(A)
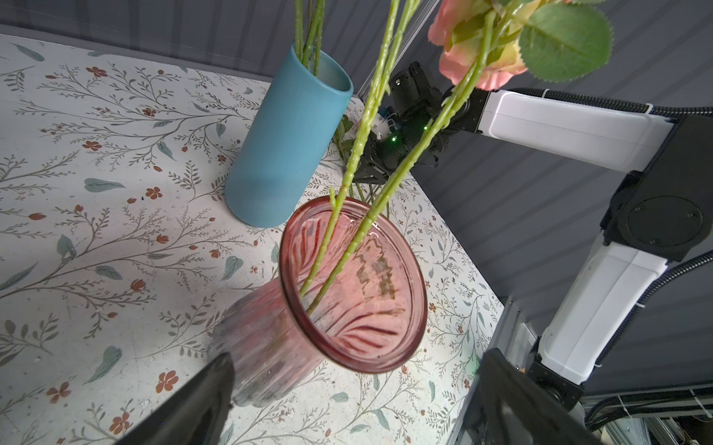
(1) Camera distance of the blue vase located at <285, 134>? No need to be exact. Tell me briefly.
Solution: From the viewpoint of this photo, the blue vase located at <285, 134> is 10 in away.
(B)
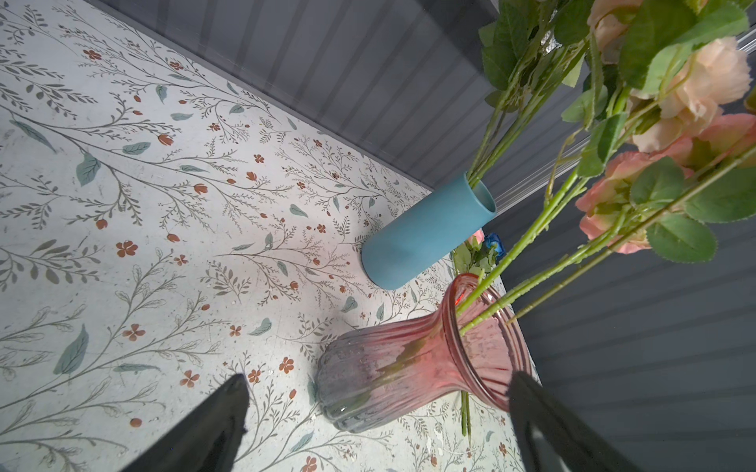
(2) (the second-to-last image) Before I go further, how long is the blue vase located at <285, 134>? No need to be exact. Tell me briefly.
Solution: Tip to tip, the blue vase located at <285, 134> measures about 9 in.
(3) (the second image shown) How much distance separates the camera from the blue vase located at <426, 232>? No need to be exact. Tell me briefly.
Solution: Measured from the camera, the blue vase located at <426, 232> is 15 in away.
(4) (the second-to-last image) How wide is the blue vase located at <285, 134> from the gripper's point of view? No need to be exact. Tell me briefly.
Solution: In reality, the blue vase located at <285, 134> is 3 in wide.
